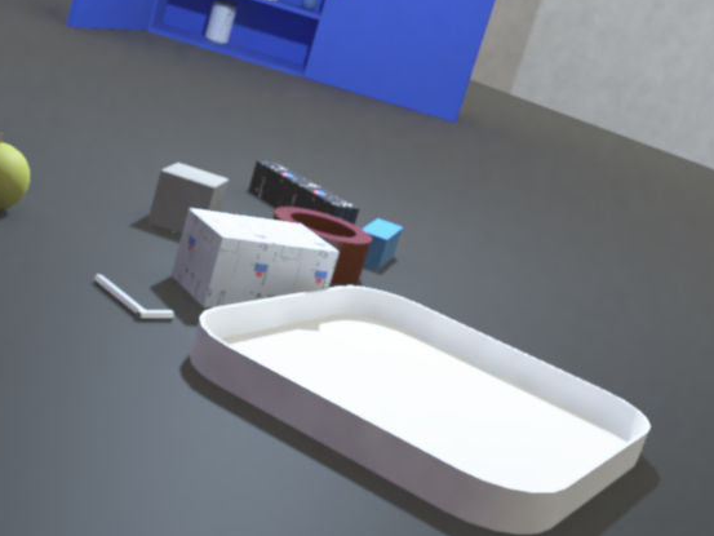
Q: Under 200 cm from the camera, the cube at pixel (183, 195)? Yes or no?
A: yes
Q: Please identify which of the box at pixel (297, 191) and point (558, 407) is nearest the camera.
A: Point (558, 407) is closer.
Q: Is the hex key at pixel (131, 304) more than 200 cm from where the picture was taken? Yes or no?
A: no
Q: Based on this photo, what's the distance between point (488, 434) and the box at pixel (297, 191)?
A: Somewhere around 59.7 cm.
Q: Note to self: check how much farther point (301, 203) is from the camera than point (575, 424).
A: Point (301, 203) is 42.6 cm farther back.
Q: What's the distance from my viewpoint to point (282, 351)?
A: The camera is 95.9 cm from point (282, 351).
